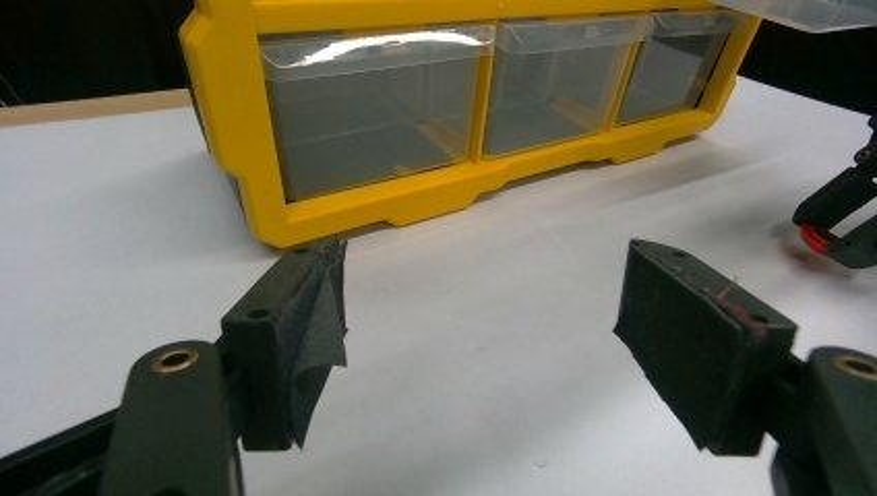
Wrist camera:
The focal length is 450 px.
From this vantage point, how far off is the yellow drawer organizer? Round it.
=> 22 centimeters
